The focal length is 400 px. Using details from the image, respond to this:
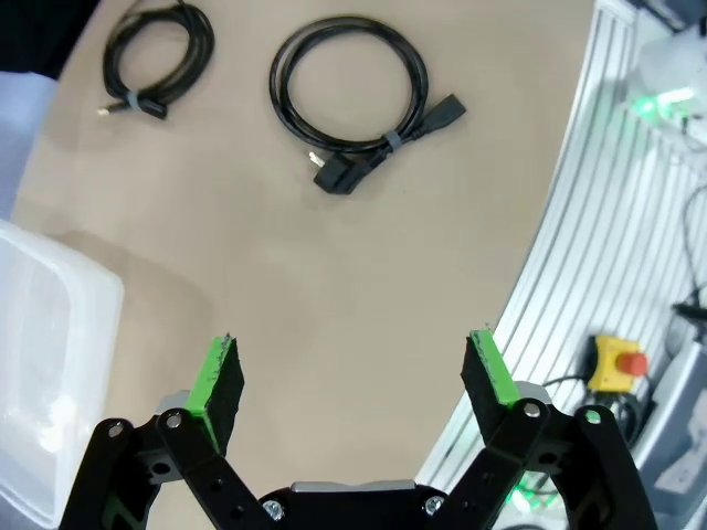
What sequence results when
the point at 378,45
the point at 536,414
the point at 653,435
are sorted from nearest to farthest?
1. the point at 536,414
2. the point at 378,45
3. the point at 653,435

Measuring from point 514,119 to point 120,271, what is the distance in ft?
1.49

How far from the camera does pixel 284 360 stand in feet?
1.31

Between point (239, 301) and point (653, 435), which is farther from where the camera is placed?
point (653, 435)

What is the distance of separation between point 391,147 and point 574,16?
1.013ft

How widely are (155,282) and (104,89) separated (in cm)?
24.0

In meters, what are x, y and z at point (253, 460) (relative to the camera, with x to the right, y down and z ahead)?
(-0.112, 0.215, 0.410)

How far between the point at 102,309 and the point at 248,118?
23.9 cm

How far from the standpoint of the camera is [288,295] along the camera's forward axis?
39.4cm

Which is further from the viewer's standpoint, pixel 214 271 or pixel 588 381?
pixel 588 381

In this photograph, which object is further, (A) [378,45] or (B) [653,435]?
(B) [653,435]

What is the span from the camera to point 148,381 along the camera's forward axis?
40.1 centimetres

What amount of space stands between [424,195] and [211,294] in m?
0.24

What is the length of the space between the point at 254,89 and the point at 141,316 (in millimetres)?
270

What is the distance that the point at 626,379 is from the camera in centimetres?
48.4

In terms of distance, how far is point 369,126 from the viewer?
38.0 centimetres

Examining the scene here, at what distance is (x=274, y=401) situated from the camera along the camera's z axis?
0.40 m

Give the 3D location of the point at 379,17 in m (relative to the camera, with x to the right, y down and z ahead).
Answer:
(0.029, -0.273, 0.370)

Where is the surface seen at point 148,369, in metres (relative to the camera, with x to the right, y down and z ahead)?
(-0.228, 0.110, 0.400)

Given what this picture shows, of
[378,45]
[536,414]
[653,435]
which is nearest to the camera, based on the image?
[536,414]

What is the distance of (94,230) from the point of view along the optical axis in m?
0.39

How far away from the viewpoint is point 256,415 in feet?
1.33

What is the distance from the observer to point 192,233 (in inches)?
15.26
